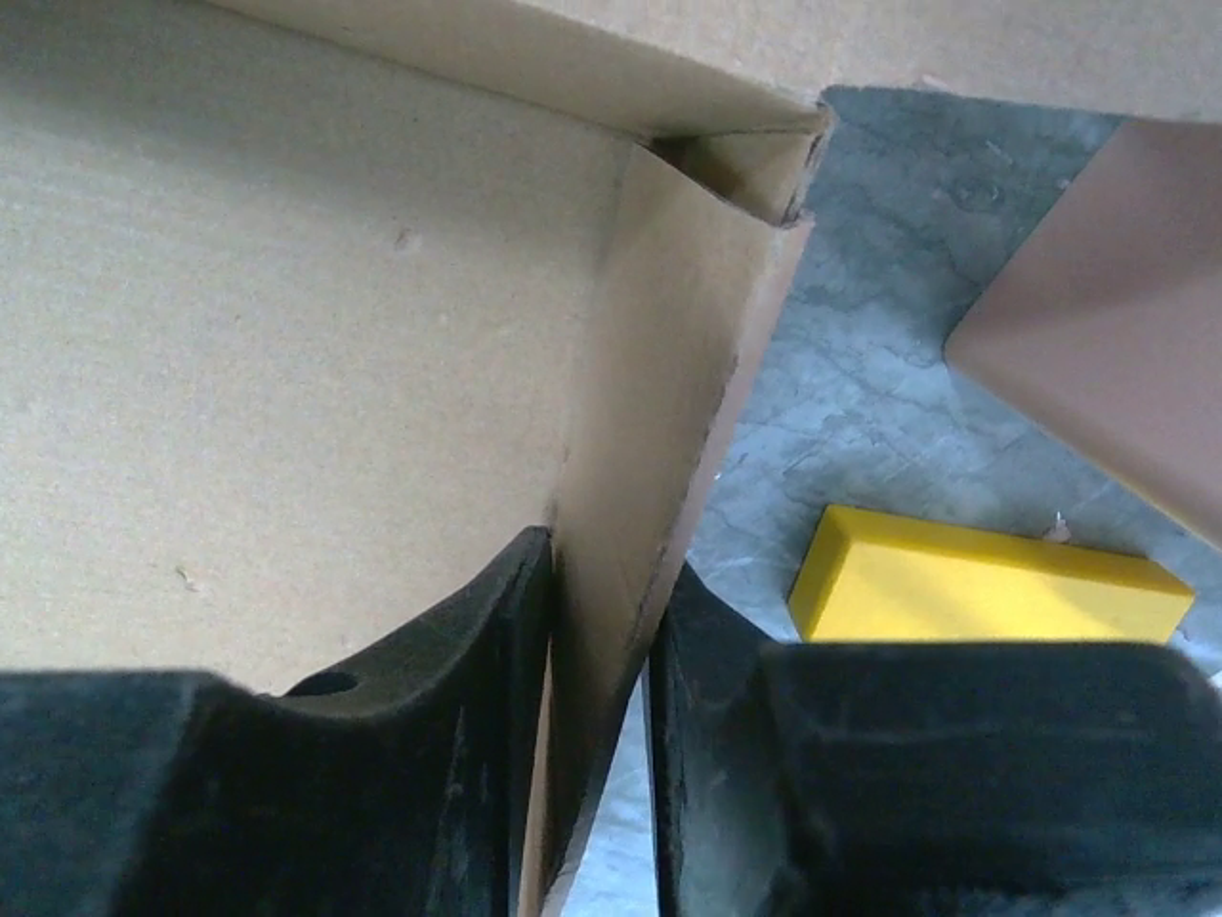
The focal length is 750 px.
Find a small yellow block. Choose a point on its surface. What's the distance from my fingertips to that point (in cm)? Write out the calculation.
Where the fingertips would meet: at (609, 538), depth ≈ 14.9 cm
Small yellow block: at (884, 577), depth ≈ 15.6 cm
Forward = object depth - fingertip depth = 15.6 - 14.9 = 0.7 cm
Right of the fingertips ≈ 5.7 cm
Down from the fingertips ≈ 0.9 cm
Straight-line distance = √(forward² + right² + down²) = √(0.7² + 5.7² + 0.9²) = 5.8 cm
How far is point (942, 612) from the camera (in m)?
0.161
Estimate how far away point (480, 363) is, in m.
0.138
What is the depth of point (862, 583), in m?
0.156
